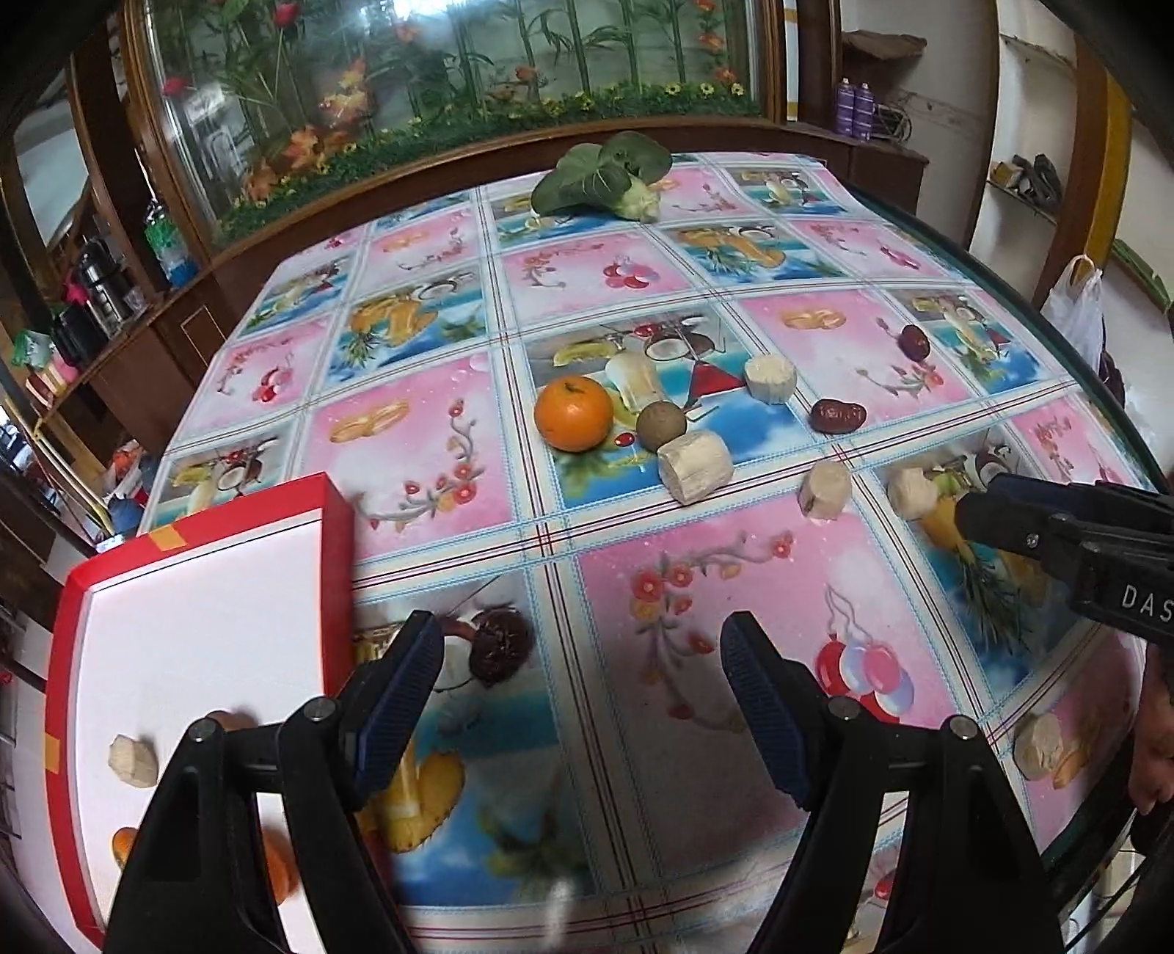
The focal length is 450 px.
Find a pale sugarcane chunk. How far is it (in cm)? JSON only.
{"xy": [695, 461], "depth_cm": 17.0}
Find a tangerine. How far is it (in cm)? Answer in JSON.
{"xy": [572, 409], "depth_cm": 18.9}
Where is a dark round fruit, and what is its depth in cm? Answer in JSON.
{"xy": [503, 641], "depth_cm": 15.7}
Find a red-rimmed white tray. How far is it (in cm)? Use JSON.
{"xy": [226, 607], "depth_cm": 16.7}
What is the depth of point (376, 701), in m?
0.074
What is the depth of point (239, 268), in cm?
90.2
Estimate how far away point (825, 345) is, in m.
0.238
